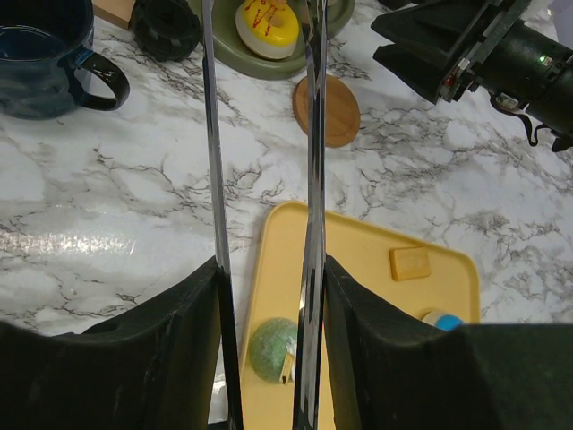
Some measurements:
What's the spacing between the jaw tips and the round treat at <273, 339> (mm)? Answer in a sentence.
Answer:
Measured from the fingertips, the round treat at <273, 339> is 167mm away.
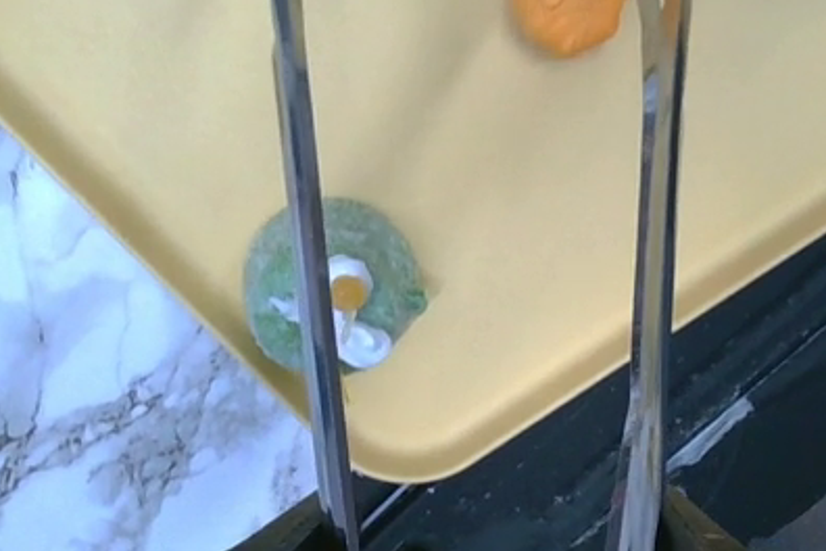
What's the spacing between the jaw tips and the yellow plastic tray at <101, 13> (mm)? Answer in a sentence.
Answer:
Measured from the fingertips, the yellow plastic tray is 190mm away.
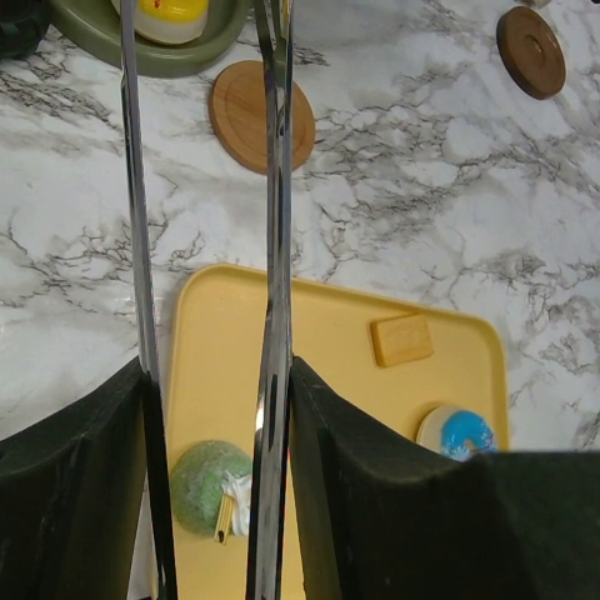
What's the spacing between the jaw tips and the round treat at <196, 475> (mm)? Answer in a sentence.
Answer:
Measured from the fingertips, the round treat at <196, 475> is 151mm away.
